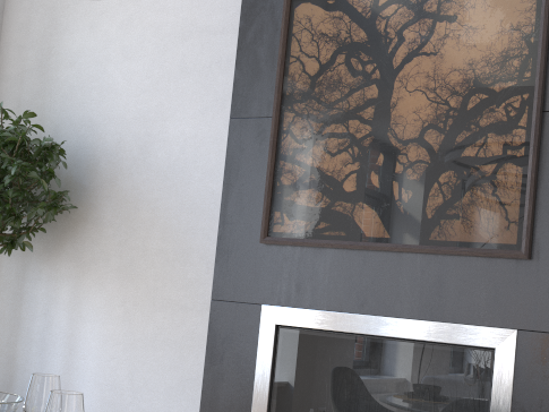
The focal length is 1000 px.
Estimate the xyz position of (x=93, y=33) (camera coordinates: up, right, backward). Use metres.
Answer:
(0.85, -0.89, -4.97)

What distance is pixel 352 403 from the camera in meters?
3.61

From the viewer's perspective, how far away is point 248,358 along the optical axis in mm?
3854

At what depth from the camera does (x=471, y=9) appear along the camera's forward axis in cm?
355

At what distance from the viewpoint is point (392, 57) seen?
3.69 m

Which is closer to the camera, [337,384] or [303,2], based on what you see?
[337,384]

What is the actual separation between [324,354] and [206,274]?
2.95 feet

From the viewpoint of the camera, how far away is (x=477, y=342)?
3.38 m

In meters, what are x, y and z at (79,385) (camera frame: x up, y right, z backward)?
(-0.85, -0.92, -4.70)

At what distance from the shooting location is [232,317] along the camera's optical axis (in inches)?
154

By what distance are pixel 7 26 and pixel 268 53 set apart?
1927 millimetres

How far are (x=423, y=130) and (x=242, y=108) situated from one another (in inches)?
31.8

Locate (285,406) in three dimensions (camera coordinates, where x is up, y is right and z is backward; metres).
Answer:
(-0.76, 0.04, -3.75)

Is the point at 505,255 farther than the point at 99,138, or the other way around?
the point at 99,138

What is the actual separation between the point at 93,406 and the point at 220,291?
1.10m

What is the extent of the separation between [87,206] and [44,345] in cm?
71

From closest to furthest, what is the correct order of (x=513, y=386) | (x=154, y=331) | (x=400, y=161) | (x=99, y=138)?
1. (x=513, y=386)
2. (x=400, y=161)
3. (x=154, y=331)
4. (x=99, y=138)

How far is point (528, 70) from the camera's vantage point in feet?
11.2

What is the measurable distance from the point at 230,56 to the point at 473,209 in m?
1.54

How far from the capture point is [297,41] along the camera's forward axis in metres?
3.92

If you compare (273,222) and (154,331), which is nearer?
(273,222)

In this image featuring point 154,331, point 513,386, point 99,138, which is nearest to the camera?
point 513,386

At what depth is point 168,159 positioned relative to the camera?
461 centimetres
